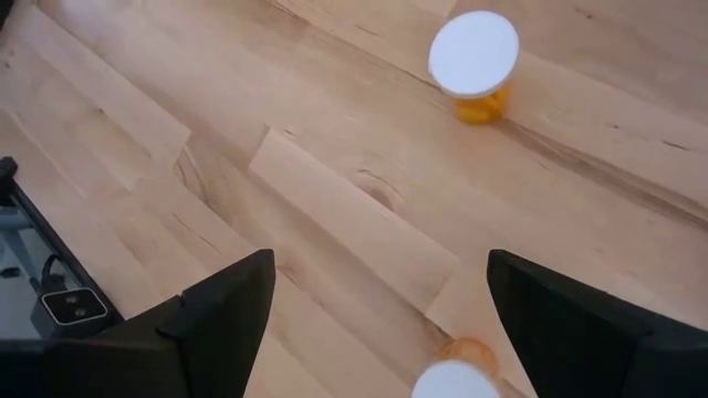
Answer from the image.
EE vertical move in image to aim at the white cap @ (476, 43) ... up
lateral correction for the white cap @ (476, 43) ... right
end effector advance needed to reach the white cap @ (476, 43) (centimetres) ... 10.6
